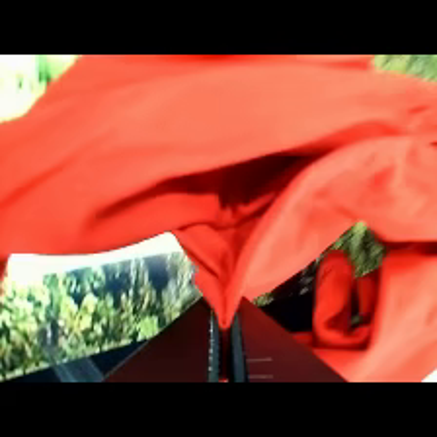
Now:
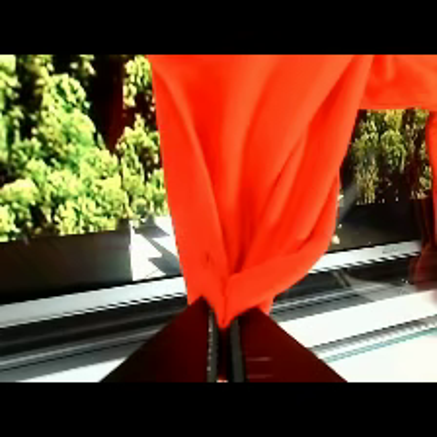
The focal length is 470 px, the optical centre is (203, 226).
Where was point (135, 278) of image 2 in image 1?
out of view
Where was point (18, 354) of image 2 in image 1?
out of view
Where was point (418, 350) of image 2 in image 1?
out of view
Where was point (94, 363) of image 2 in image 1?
out of view
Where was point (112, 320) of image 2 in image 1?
out of view
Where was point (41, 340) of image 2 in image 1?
out of view
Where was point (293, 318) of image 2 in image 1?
out of view
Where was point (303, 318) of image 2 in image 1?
out of view
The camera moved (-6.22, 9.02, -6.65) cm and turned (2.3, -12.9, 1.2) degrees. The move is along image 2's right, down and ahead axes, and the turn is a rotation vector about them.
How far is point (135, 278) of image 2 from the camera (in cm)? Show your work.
Match in image 1: out of view, so can't triangulate
Depth by eye ≈ 26.1 cm
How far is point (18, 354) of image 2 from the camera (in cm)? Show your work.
Match in image 1: out of view, so can't triangulate
Depth by eye ≈ 24.2 cm
